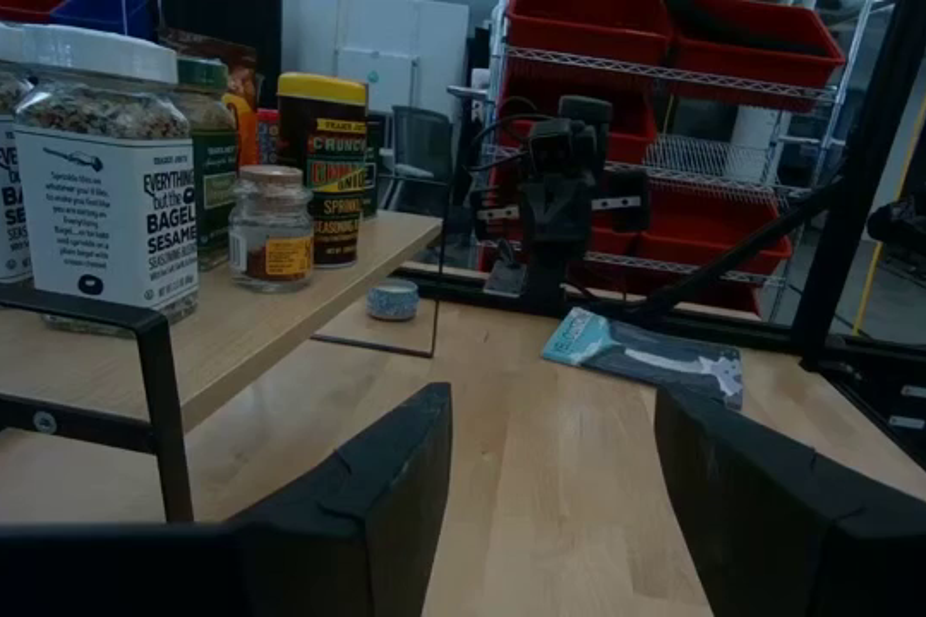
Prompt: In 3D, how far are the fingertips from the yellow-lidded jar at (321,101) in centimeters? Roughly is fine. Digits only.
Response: 26

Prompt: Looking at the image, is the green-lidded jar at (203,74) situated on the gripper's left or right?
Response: left

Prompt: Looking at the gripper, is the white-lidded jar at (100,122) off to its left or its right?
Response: left

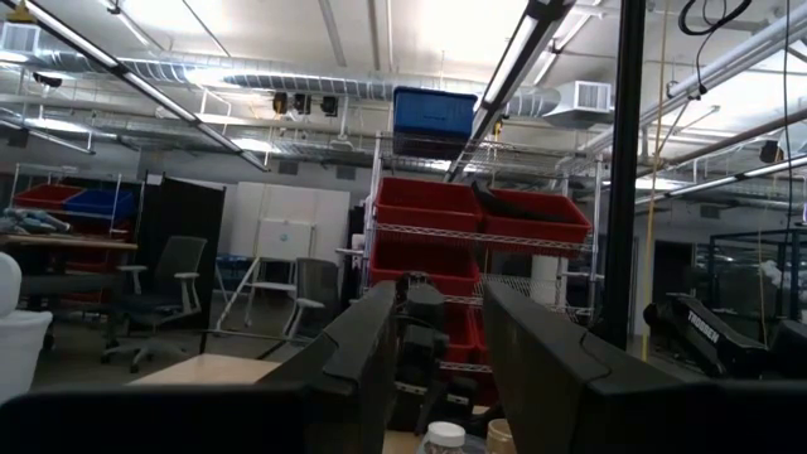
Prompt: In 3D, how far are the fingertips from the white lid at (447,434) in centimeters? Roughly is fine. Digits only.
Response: 43

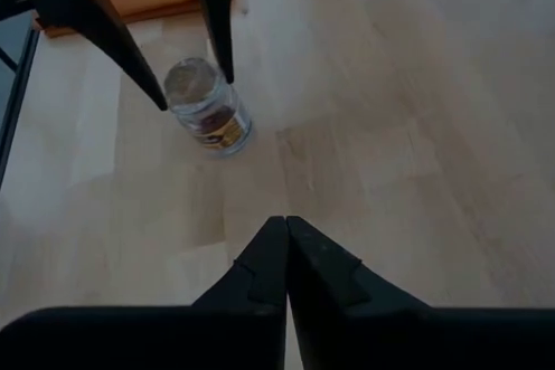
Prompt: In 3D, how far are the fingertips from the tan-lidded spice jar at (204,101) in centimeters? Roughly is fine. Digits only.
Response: 13

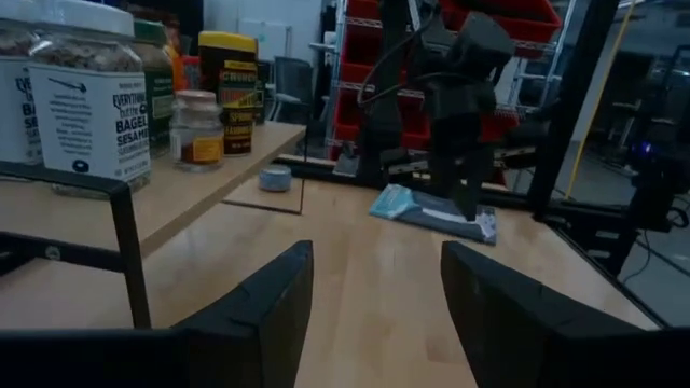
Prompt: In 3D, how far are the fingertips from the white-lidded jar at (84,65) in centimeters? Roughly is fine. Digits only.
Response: 19

